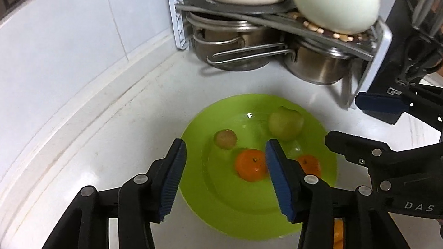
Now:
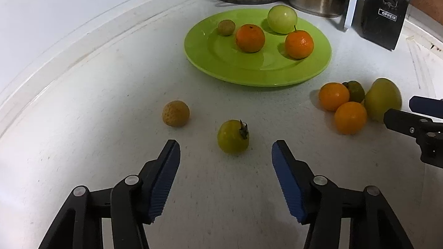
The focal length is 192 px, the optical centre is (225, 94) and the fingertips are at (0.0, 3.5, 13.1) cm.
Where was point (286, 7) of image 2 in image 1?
[291, 113]
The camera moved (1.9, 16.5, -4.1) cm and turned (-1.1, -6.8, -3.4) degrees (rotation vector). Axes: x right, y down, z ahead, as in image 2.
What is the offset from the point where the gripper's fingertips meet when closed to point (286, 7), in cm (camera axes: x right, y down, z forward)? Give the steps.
In image 1: (291, 113)
Lens distortion: too large to triangulate
Estimated depth ≈ 27.5 cm
Right of the camera ≈ 9.8 cm
Down from the camera ≈ -14.1 cm
Offset = (right, down, depth) − fingertips = (9.8, -14.1, 27.5) − (0.0, 3.5, 13.1) = (9.8, -17.6, 14.4) cm
Is that point where the fingertips would close? no
